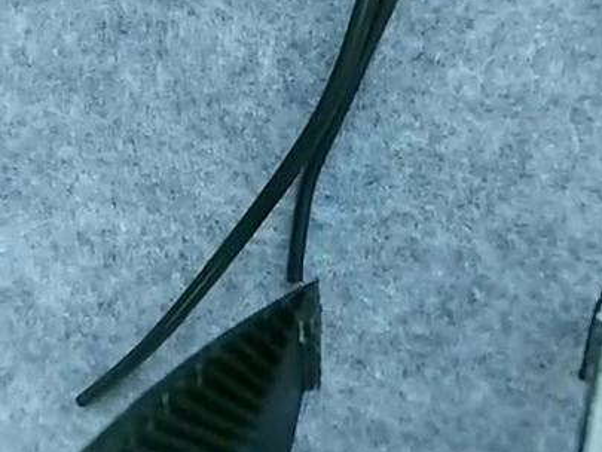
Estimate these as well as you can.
Question: The surface at (458, 409) is how far from the camera? I need it in m. Format: JSON
Answer: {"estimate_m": 0.131}

Question: Report the depth value at the surface at (458, 305). I need it in m. Format: JSON
Answer: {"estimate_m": 0.130}

Question: At what distance from the camera does the surface at (150, 42) appear? I need it in m. Format: JSON
Answer: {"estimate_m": 0.150}

Question: Estimate the distance from the camera to the surface at (436, 305). I need it in m. Format: JSON
Answer: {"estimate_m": 0.132}

Question: The surface at (391, 116) is how far from the camera? I need it in m. Format: JSON
Answer: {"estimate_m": 0.133}

Question: please estimate depth for the surface at (553, 439)
I need it in m. Format: JSON
Answer: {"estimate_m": 0.126}

Question: Where along the depth axis is the surface at (348, 170), counting from the camera? I need it in m. Format: JSON
Answer: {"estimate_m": 0.136}

Question: Length of the straight line joining the surface at (436, 305) and the surface at (348, 170)? I need it in m. Format: JSON
Answer: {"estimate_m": 0.032}

